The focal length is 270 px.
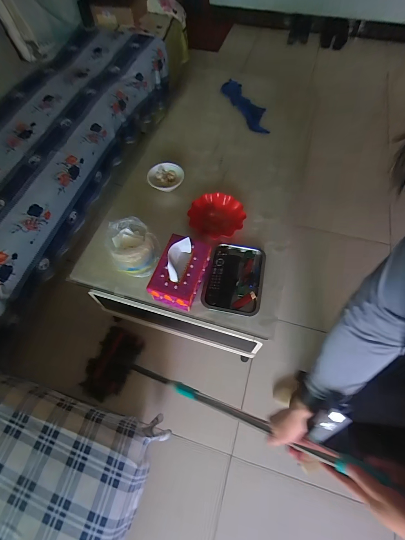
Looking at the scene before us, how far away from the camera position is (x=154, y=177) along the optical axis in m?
1.126

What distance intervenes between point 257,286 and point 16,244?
97.9 centimetres

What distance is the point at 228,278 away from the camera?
91.2 centimetres

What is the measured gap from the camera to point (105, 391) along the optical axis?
3.912 ft

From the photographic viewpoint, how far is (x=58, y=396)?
862 mm

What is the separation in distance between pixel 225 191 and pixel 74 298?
90.2 cm

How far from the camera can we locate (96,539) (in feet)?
2.171

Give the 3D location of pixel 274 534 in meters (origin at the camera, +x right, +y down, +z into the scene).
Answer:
(0.339, 1.237, 1.278)

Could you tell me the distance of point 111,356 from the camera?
124.0 centimetres

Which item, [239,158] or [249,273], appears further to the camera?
[239,158]

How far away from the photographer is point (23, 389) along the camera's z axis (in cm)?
85.1

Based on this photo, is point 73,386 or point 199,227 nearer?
point 199,227

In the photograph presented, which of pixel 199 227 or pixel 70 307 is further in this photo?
pixel 70 307

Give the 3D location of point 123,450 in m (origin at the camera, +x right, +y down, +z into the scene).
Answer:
(-0.221, 0.503, 0.760)

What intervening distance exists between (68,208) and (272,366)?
1226 mm

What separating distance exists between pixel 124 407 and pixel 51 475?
0.511 metres

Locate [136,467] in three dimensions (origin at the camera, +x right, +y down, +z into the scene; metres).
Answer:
(-0.186, 0.553, 0.767)

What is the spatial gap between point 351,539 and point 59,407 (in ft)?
4.686

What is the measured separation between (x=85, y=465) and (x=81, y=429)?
8.7cm

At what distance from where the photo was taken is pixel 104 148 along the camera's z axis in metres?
1.510

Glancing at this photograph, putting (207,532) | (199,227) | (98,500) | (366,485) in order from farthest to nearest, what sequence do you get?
(207,532) → (199,227) → (98,500) → (366,485)

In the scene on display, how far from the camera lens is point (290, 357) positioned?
3.995 ft

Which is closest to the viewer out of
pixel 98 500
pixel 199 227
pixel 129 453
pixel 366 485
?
pixel 366 485
